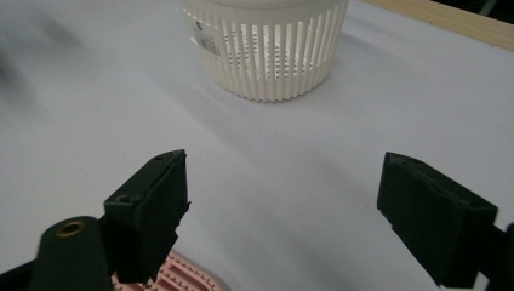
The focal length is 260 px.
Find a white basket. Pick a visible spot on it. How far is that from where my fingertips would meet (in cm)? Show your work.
Where the fingertips would meet: pixel (277, 160), depth: about 11.2 cm
White basket: pixel (264, 40), depth: about 19.8 cm
Forward = object depth - fingertip depth = 19.8 - 11.2 = 8.6 cm
Right of the fingertips: about -0.3 cm
Down from the fingertips: about -8.5 cm
Distance = sqrt(forward^2 + right^2 + down^2) = sqrt(8.6^2 + (-0.3)^2 + (-8.5)^2) = 12.1 cm
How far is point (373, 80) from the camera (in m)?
0.261
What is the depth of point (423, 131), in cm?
22.3
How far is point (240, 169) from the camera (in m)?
0.214
